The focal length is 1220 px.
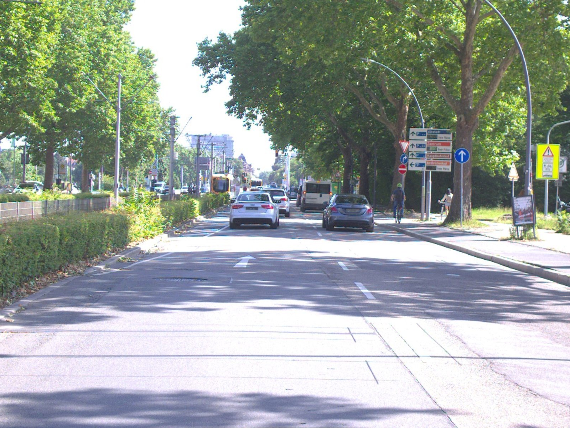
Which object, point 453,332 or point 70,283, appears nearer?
point 453,332

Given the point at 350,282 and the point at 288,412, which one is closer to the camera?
the point at 288,412

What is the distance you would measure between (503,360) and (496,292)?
7872 millimetres

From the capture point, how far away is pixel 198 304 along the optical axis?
14851mm

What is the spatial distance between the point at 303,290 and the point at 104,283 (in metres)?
2.80

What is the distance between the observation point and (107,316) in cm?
1346

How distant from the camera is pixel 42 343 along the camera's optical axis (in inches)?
442

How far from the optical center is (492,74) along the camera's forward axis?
5533 centimetres

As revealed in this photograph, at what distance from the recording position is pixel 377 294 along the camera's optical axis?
1689 centimetres

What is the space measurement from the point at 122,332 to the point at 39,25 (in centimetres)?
6562

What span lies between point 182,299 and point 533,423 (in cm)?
798

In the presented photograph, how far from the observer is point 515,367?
34.5 ft

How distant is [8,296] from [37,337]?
9.62 ft

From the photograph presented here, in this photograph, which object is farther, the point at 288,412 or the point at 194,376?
the point at 194,376

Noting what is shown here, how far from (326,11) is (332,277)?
2848 cm

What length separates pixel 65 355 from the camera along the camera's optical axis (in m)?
10.6

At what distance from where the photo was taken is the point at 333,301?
1571 centimetres

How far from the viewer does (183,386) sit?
8.97 meters

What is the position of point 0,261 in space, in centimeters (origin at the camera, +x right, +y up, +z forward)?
(-325, -54, 1390)

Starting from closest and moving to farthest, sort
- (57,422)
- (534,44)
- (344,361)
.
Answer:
1. (57,422)
2. (344,361)
3. (534,44)

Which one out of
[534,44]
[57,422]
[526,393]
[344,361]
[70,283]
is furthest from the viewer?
[534,44]

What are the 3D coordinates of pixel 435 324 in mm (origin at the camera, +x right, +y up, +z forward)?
(1665, -1210, 13569)

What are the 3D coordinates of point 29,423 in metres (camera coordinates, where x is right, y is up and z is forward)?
(-1.59, -1.29, 7.57)
